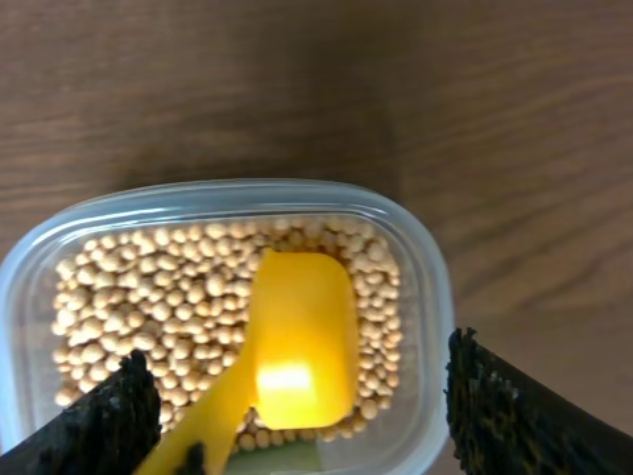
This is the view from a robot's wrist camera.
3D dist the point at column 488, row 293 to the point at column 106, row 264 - 192 millimeters
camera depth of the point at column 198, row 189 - 147 millimeters
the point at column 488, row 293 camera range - 239 millimeters
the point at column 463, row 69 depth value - 230 millimeters
